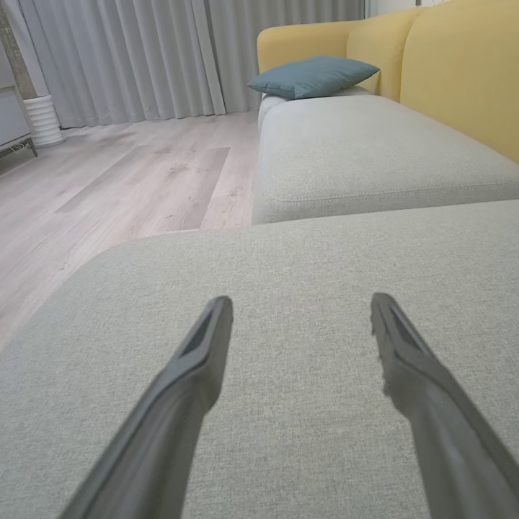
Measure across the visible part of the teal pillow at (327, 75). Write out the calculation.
Physical size ≈ 65.9 cm
Edge pixels: (248, 84), (378, 70)
Size in pixels = √((378 - 248)² + (84 - 70)²) = 131 px
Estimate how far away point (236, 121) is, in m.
3.127
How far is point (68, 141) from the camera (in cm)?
298.1
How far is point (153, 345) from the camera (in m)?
0.299
